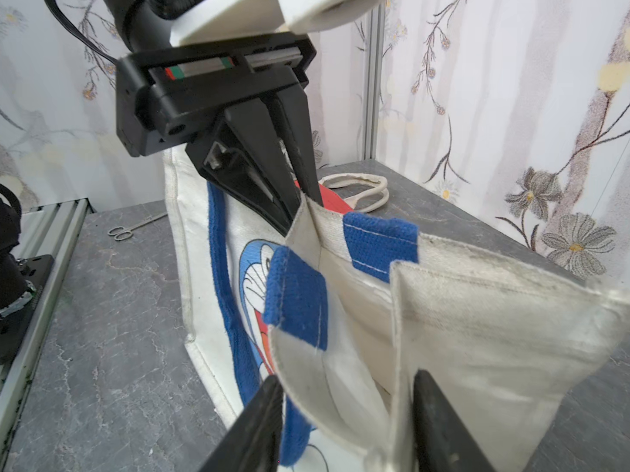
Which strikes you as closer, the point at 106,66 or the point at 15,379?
the point at 15,379

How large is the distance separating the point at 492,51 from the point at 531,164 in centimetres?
21.2

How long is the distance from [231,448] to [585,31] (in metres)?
0.615

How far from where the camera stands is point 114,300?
449 millimetres

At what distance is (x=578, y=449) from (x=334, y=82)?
809mm

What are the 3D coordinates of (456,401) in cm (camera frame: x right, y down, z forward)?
(5.8, 6.2, 11.6)

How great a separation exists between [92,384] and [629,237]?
28.36 inches

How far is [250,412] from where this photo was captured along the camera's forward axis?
0.266ft

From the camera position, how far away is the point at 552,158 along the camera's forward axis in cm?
46.2

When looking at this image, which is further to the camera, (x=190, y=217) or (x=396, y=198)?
(x=396, y=198)

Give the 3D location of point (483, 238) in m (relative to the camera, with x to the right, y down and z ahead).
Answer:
(0.324, 0.004, 0.534)

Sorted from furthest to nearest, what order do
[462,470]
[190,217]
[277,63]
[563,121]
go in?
[563,121], [190,217], [277,63], [462,470]

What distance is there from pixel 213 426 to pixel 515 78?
0.657m

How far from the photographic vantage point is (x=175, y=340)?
0.388 m

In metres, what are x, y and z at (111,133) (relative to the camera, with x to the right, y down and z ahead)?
(-0.424, -0.202, 0.657)

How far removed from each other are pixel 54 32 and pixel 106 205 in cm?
31.6

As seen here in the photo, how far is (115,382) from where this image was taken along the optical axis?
0.348 metres

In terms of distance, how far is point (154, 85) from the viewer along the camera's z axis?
12.4 cm

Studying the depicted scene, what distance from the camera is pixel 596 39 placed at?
376 millimetres

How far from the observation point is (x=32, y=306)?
1.430ft

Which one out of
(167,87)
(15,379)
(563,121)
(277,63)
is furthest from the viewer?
(563,121)

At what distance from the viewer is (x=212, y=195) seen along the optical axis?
18.4 centimetres

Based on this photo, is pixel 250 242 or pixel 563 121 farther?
pixel 563 121
